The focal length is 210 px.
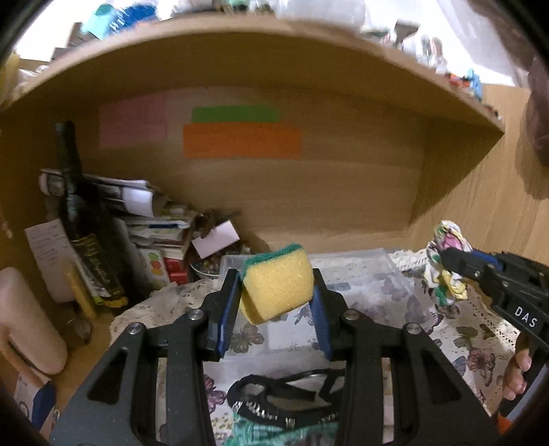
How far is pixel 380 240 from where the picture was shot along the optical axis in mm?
479

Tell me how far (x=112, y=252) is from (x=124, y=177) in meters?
0.181

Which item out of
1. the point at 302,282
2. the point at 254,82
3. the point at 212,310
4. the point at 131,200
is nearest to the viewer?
the point at 212,310

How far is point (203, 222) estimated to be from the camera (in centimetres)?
32.0

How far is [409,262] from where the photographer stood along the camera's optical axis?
1.258 ft

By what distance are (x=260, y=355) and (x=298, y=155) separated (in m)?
0.321

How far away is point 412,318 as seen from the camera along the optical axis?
265 mm

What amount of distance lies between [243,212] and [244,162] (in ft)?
0.310

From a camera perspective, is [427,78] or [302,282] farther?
[427,78]

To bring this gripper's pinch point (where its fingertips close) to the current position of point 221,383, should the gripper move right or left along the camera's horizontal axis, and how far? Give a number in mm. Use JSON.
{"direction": "left", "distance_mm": 59}

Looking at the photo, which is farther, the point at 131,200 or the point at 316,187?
the point at 316,187

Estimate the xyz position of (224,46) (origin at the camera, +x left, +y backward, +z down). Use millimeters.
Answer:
(42, -128, -147)

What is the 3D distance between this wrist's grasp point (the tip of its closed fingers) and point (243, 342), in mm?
170

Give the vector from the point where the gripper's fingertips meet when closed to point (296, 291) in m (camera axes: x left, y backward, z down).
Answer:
(-0.012, 0.029, 0.000)

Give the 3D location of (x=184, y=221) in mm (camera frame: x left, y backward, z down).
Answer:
(125, -276, 0)

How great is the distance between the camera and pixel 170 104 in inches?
11.04

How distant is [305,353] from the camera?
0.228m

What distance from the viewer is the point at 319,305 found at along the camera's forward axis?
8.7cm

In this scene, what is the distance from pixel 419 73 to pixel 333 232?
14.14 inches

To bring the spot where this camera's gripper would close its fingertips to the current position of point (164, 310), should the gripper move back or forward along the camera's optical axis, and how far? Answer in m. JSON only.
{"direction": "forward", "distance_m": 0.094}

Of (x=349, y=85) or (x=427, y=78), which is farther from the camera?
(x=349, y=85)

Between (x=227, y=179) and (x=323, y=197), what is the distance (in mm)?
188

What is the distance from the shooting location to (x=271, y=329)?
0.868 ft

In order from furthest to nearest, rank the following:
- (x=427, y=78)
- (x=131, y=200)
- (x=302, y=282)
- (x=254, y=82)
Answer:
(x=254, y=82), (x=131, y=200), (x=427, y=78), (x=302, y=282)

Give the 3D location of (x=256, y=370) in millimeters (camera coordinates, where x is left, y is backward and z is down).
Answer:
(21, -203, 175)

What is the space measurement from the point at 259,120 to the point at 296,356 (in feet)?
1.165

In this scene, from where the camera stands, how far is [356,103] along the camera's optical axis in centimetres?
32.8
